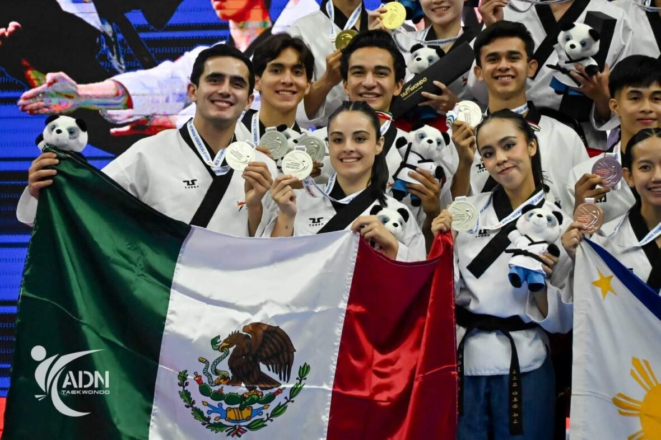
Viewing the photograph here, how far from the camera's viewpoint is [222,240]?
4.21 metres

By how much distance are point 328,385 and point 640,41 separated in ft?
9.03

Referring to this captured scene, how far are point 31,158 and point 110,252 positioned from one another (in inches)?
105

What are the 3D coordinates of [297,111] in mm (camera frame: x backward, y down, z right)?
(-5629, -602, -185)

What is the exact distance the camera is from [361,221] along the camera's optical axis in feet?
13.8

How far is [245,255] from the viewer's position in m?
4.17

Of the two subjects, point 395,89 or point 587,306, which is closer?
point 587,306

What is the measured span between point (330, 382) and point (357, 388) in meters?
0.11

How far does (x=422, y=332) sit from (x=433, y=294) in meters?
0.16

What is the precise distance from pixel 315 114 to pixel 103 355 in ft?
6.96

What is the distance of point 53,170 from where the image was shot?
4227mm

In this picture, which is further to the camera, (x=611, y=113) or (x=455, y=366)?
(x=611, y=113)

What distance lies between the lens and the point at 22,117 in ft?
21.7

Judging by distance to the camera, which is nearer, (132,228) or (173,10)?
(132,228)

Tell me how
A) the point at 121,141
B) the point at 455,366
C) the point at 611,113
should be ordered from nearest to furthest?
1. the point at 455,366
2. the point at 611,113
3. the point at 121,141

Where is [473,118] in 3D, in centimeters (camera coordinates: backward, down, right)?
(-464, -47, 66)

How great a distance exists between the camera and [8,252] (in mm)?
6547

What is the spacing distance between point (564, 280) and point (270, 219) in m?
1.35

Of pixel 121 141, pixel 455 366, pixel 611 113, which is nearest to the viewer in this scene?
pixel 455 366

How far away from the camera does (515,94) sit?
5039 mm

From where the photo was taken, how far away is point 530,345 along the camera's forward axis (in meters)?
4.27

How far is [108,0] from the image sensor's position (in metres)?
6.60

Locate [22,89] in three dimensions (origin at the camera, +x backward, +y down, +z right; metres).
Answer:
(-6.61, -0.85, -2.01)
